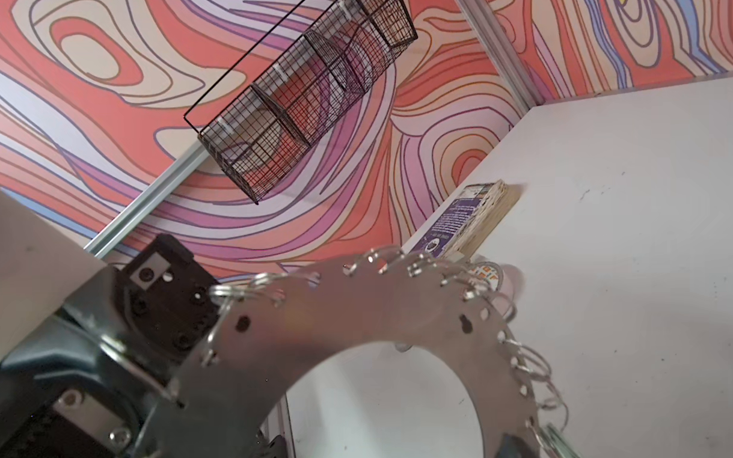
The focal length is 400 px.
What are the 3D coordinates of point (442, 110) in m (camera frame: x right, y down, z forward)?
(0.155, -0.228, 0.822)

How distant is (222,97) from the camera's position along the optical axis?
0.704 metres

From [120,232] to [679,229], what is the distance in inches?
30.16

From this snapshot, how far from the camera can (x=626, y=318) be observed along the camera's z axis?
355mm

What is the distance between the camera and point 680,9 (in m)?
0.514

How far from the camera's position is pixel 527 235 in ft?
1.764

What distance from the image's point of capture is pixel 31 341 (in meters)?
0.142

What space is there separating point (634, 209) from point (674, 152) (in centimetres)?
9.0

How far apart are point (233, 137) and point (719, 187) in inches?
25.96

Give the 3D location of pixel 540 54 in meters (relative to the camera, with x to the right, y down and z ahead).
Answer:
(0.336, -0.315, 0.770)

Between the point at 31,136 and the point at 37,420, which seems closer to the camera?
the point at 37,420

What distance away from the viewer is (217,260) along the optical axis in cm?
74.6

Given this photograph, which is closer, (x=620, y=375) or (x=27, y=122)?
(x=620, y=375)

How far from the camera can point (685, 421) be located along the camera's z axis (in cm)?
27.2

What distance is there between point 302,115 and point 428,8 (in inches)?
12.77

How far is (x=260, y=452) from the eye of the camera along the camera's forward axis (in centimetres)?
8.8

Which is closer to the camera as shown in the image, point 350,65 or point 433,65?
point 350,65

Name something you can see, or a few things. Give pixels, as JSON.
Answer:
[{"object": "keyring", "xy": [387, 320]}]
